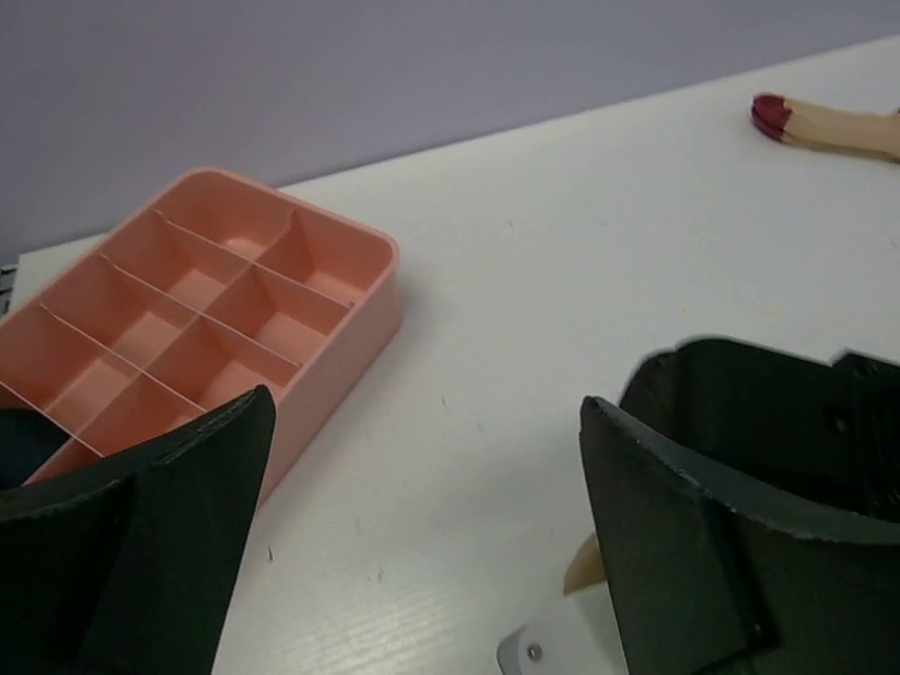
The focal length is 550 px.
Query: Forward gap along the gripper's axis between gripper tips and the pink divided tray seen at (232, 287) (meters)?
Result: I'd say 0.227 meters.
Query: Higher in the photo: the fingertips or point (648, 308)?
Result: In the photo, point (648, 308) appears higher than the fingertips.
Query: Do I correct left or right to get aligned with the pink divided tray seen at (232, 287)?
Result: Easy: left.
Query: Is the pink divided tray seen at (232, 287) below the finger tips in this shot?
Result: No.
